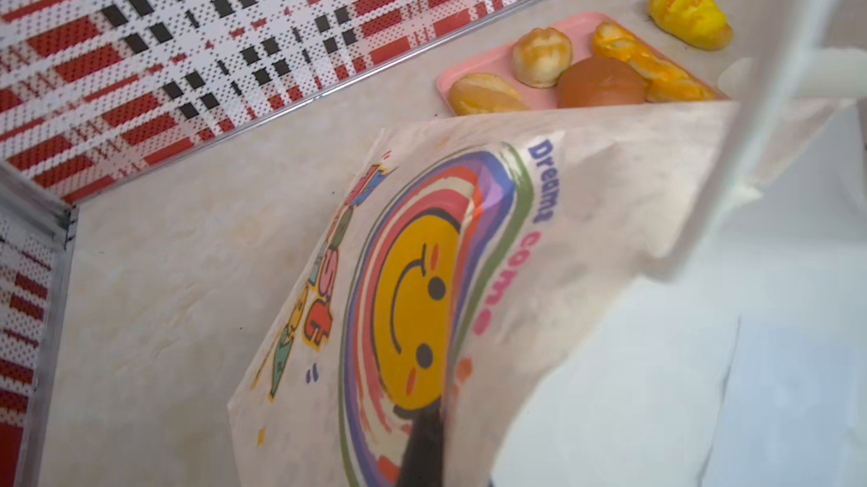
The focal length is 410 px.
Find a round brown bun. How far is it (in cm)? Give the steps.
Position in the image: (600, 81)
Edges: (557, 83), (643, 78)
Apparent span = sqrt((643 - 557)^2 + (83 - 78)^2) = 86 px
Real span ≈ 9.3 cm
Distance = focal length * real span / apparent span = 410 * 9.3 / 86 = 44.3 cm
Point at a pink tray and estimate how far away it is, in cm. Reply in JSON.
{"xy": [580, 26], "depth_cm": 58.6}
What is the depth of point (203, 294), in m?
0.427
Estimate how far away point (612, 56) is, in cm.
51.4
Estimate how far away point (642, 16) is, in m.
0.581
